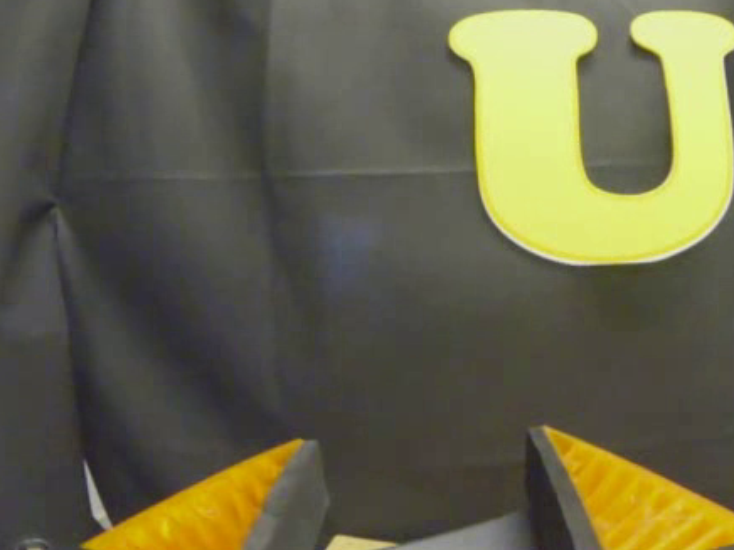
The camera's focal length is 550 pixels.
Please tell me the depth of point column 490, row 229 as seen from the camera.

22.2 in.

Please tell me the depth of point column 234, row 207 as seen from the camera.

23.9 in.

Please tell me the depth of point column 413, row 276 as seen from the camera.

23.1 in.

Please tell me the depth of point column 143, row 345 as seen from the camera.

25.5 in.

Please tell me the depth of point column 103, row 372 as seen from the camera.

25.9 in.

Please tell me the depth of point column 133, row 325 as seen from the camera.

25.4 in.

